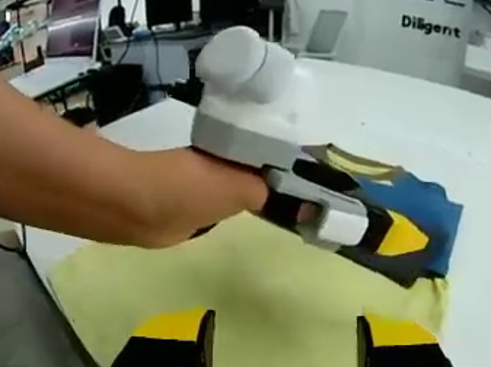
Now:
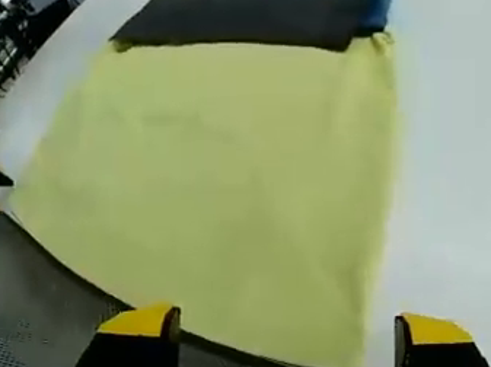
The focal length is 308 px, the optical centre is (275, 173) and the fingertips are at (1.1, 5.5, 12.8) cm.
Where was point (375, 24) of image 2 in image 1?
[438, 269]
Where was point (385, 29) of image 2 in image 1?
[445, 277]
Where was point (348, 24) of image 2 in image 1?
[417, 263]
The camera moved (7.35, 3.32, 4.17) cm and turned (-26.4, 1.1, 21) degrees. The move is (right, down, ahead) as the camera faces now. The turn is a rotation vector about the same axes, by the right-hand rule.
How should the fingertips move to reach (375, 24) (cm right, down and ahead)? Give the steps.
In image 1: (438, 269)
Lens distortion: too large to triangulate
Depth by eye ≈ 22.3 cm
Right of the camera ≈ 8.2 cm
Down from the camera ≈ -12.3 cm
Offset = (right, down, depth) - fingertips = (8.2, -12.3, 22.3) - (1.1, 5.5, 12.8) = (7.1, -17.8, 9.5) cm
Between the fingers? no
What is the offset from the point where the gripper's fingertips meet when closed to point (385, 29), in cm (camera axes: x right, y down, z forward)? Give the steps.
In image 1: (445, 277)
Lens distortion: too large to triangulate
Depth by eye ≈ 22.1 cm
Right of the camera ≈ 9.0 cm
Down from the camera ≈ -11.8 cm
Offset = (right, down, depth) - fingertips = (9.0, -11.8, 22.1) - (1.1, 5.5, 12.8) = (7.9, -17.3, 9.3) cm
Between the fingers? no
